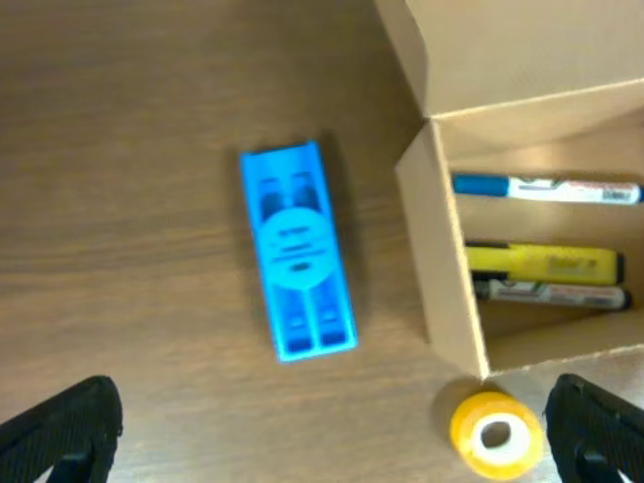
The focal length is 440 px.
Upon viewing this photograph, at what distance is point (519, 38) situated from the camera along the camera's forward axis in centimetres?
24.1

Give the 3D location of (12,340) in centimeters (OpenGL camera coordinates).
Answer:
(-22.0, -7.0, -31.5)

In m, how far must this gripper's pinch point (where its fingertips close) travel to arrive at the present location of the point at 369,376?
0.224

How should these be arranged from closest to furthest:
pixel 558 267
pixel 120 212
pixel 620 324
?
pixel 620 324
pixel 558 267
pixel 120 212

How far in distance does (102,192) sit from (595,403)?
33.0 centimetres

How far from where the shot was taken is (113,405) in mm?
96

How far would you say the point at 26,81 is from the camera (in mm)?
330

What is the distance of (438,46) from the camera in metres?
0.242

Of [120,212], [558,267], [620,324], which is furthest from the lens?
[120,212]

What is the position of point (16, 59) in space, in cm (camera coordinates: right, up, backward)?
(-22.8, 13.6, -33.1)

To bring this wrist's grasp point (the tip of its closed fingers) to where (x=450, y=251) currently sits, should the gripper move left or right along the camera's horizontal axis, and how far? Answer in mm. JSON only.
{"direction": "right", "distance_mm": 63}

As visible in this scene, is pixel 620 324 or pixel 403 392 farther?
pixel 403 392

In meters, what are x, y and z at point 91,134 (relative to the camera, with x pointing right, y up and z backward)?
(-0.169, 0.079, -0.326)

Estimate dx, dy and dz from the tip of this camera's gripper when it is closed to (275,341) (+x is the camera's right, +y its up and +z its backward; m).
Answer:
(-0.033, -0.032, -0.194)

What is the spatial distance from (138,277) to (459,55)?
25.7 centimetres

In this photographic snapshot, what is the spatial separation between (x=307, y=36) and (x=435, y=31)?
114 millimetres

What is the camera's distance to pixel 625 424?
0.069 meters

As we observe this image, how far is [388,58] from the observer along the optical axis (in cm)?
32.5

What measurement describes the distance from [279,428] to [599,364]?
23.4cm

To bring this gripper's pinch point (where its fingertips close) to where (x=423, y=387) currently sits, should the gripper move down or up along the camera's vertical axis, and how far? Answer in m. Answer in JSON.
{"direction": "down", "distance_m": 0.070}

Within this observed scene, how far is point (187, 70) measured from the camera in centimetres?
32.8

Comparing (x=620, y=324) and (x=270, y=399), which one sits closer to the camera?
(x=620, y=324)

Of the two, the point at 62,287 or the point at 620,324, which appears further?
the point at 62,287

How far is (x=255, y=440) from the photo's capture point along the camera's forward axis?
0.307 meters

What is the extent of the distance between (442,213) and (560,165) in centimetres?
14.9

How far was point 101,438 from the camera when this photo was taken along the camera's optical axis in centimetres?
9.0

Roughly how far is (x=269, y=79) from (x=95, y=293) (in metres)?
0.200
